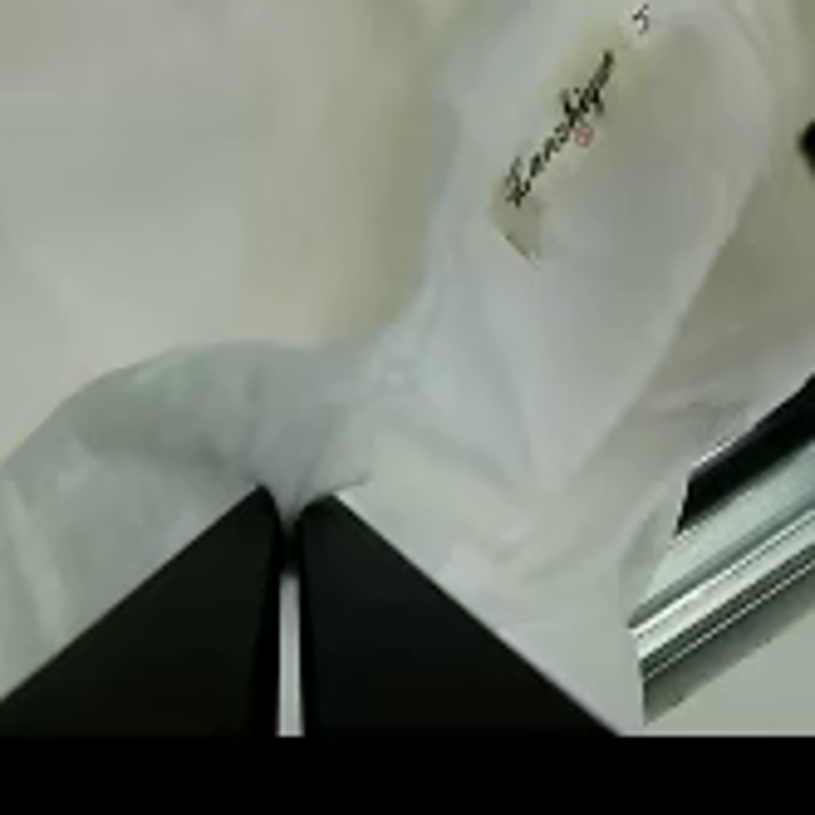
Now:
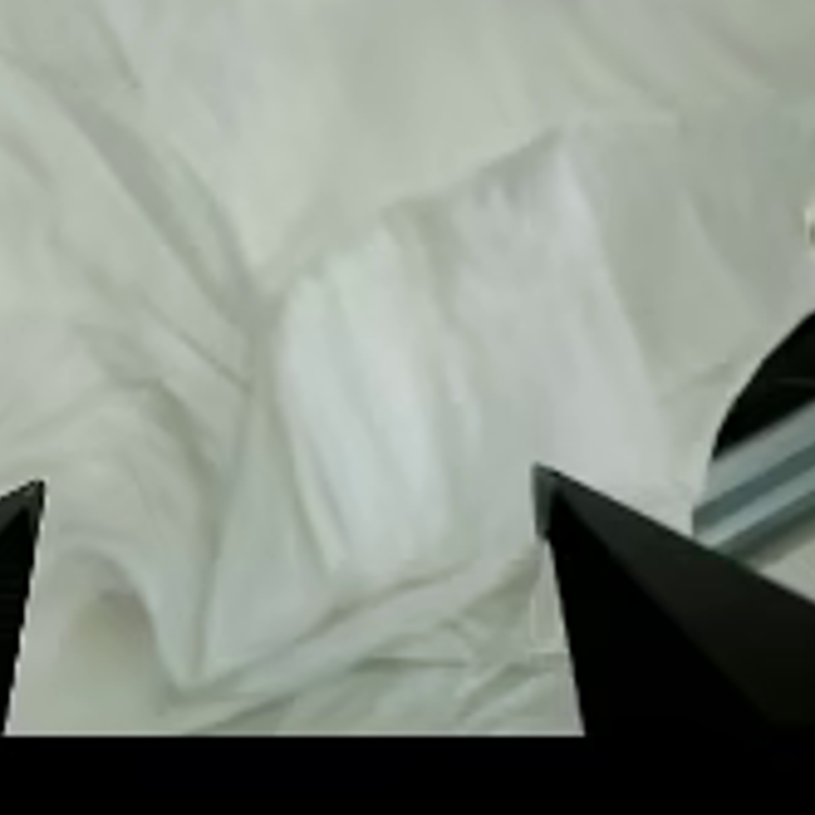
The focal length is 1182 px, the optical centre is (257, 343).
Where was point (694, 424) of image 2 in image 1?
[643, 519]
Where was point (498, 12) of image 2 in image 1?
[310, 38]
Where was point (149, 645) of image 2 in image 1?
out of view
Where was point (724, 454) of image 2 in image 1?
[690, 522]
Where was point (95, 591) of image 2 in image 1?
out of view
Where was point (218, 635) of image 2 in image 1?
out of view
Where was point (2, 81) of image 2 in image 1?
out of view
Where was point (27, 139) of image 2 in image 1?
out of view
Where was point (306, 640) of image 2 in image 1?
out of view
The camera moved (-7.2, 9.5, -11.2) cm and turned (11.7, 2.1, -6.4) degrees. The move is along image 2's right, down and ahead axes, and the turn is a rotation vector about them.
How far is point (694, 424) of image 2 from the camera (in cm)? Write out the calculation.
In image 1: (643, 519)
Lens distortion: small
Corrected for the turn = (643, 519) rotated by (-11.7, -2.1, 6.4) degrees = (579, 816)
Parallax in y = 816 - 424 = 392 px
Pixels from centre = 816 - 343 = 473 px
Depth = (focal length * move down - pixels from centre * move ahead) / parallax = (1182 * 9.5 - 473 * (-11.2)) / 392 = (11229 - (-5297.6)) / 392 = 16526.6 / 392 = 42.2 cm
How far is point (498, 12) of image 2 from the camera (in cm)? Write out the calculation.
In image 1: (310, 38)
Lens distortion: small
Corrected for the turn = (310, 38) rotated by (-11.7, -2.1, 6.4) degrees = (285, 291)
Parallax in y = 291 - 12 = 279 px
Pixels from centre = 291 - 343 = -52 px
Depth = (focal length * move down - pixels from centre * move ahead) / parallax = (1182 * 9.5 - (-52) * (-11.2)) / 279 = (11229 - 582.4) / 279 = 10646.6 / 279 = 38.2 cm
